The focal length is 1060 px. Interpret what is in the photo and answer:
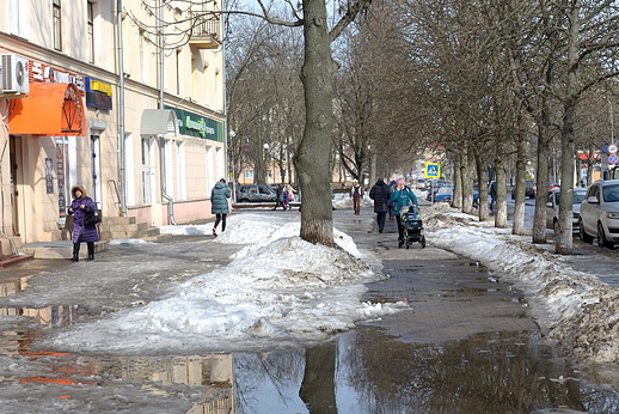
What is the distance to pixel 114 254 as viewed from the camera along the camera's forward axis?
24514 mm

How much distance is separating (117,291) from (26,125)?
26.3 feet

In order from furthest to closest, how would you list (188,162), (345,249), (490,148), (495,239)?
(188,162)
(490,148)
(495,239)
(345,249)

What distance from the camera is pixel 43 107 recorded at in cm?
2333

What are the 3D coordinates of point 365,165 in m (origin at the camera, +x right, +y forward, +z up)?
(3.53, 66.78, 2.58)

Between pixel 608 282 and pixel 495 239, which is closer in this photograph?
pixel 608 282

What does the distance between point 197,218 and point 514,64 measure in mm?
20933

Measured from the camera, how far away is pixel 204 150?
44.8 m

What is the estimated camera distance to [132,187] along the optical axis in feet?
107

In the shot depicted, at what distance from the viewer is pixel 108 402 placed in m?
7.99

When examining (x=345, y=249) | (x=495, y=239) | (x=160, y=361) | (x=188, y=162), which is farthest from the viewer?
(x=188, y=162)

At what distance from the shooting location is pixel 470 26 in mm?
24546

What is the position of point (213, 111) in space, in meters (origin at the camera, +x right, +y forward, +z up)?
(-4.11, 46.51, 4.09)

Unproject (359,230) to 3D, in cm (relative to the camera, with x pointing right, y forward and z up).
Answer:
(180, 3804, -84)

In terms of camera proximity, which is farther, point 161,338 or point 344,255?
point 344,255

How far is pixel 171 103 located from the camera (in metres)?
38.1

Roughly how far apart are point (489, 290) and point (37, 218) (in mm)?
13508

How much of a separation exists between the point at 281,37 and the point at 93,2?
1581 inches

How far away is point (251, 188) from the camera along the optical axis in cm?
6447

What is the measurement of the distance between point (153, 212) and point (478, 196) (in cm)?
1500

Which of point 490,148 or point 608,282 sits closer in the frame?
point 608,282

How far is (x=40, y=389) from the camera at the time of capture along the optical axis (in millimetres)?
8558

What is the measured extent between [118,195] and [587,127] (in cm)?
3526
